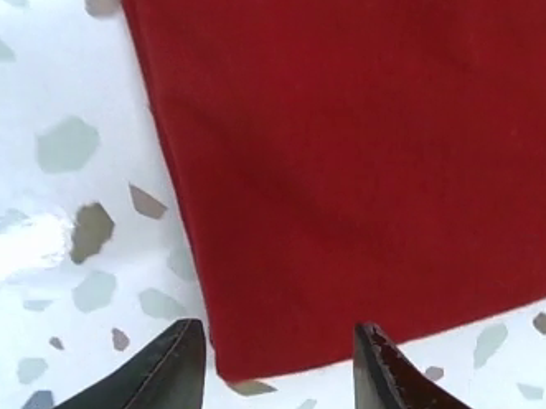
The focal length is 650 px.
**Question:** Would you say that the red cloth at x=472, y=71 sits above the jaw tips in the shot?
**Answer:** yes

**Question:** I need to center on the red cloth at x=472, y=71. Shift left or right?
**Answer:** right

